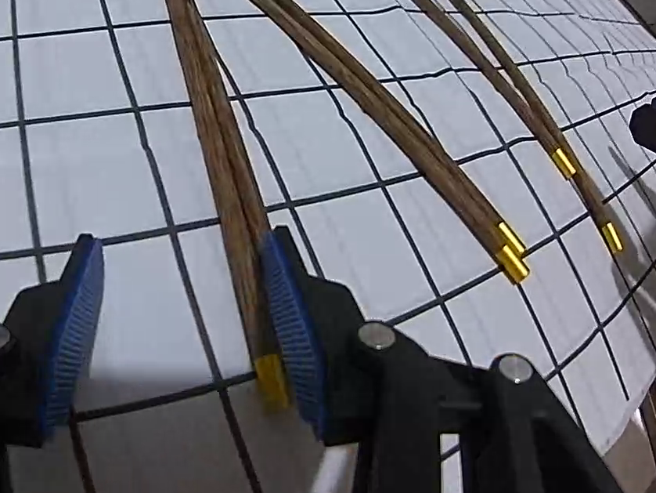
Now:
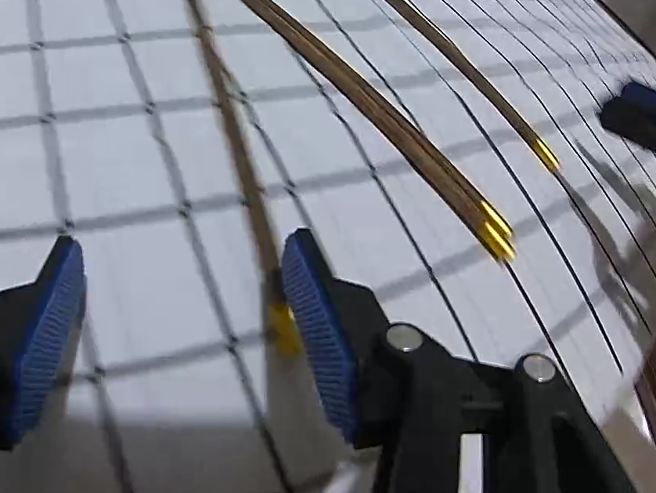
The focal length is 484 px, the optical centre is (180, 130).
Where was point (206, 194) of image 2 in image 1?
[195, 207]
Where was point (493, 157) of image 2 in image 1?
[509, 167]
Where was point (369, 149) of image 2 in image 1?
[378, 159]
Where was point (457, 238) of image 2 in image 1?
[470, 259]
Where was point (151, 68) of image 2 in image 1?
[142, 63]
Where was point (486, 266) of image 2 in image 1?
[496, 288]
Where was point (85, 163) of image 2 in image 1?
[64, 174]
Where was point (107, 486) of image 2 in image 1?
out of view
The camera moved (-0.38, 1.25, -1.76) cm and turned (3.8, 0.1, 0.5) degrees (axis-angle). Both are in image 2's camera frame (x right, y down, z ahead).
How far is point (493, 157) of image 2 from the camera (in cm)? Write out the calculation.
In image 1: (509, 167)
Lens distortion: too large to triangulate
Depth ≈ 19.6 cm
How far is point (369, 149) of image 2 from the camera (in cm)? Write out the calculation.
In image 1: (378, 159)
Lens distortion: too large to triangulate
Depth ≈ 18.8 cm
